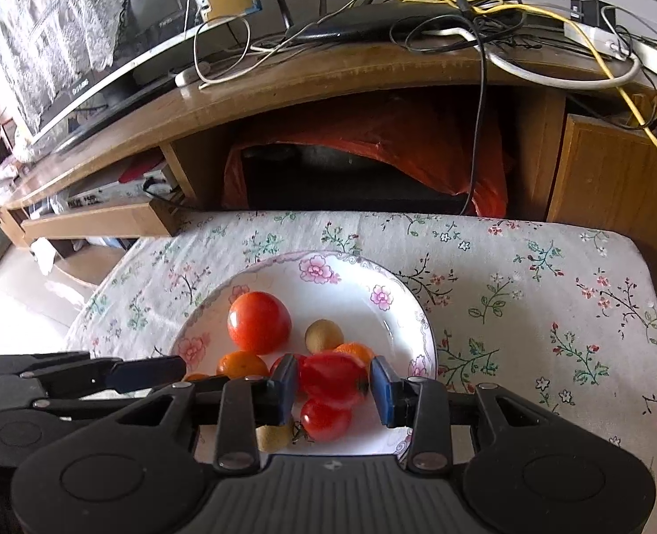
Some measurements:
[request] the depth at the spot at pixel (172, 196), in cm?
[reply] 38.6 centimetres.
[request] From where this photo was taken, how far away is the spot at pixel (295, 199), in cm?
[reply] 39.3 centimetres.
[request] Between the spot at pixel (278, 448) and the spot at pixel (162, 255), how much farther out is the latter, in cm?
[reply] 18.4 centimetres.
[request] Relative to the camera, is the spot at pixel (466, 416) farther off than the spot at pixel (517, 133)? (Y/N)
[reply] N.
